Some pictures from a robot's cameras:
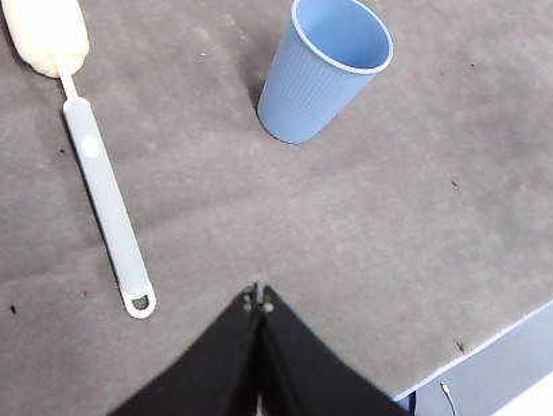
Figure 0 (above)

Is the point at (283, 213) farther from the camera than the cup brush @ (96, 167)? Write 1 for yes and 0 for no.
1
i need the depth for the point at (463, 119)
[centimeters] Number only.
63.4
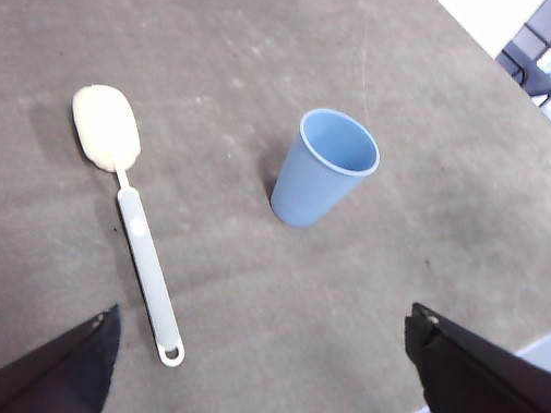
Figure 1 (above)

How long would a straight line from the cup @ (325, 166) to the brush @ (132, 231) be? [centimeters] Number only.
17.7
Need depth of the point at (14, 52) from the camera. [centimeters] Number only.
52.4
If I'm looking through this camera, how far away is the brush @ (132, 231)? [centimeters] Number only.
42.7
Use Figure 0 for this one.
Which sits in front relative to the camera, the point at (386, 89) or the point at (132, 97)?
point at (132, 97)
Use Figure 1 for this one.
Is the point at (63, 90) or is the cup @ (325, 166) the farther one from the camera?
point at (63, 90)
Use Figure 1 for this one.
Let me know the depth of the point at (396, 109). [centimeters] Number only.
75.9
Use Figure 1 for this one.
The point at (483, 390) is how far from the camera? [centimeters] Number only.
9.6
